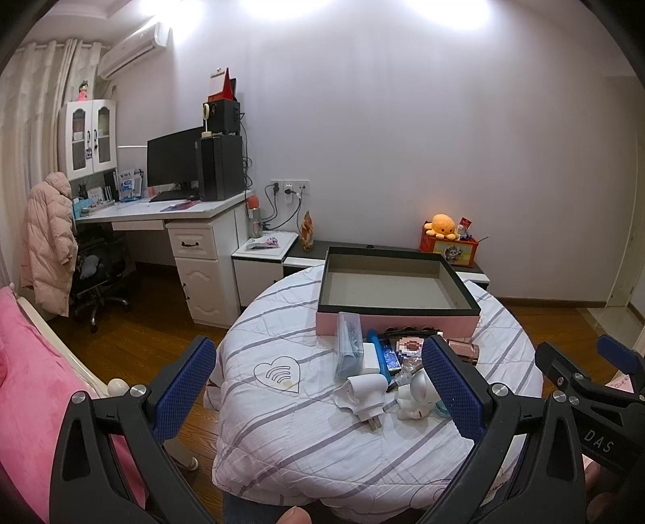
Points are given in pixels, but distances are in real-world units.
Euclidean distance the spot at pixel (139, 196) to the spot at pixel (276, 157):
4 feet.
larger camera distance the spot at pixel (133, 266) or the spot at pixel (248, 349):
The spot at pixel (133, 266).
the spot at pixel (276, 157) camera distance:
5 feet.
the spot at pixel (500, 240) depth estimate:
5 feet.
3D dist the spot at pixel (133, 266) to the spot at pixel (500, 240):
11 feet.
depth of the spot at pixel (139, 196):
5 feet.
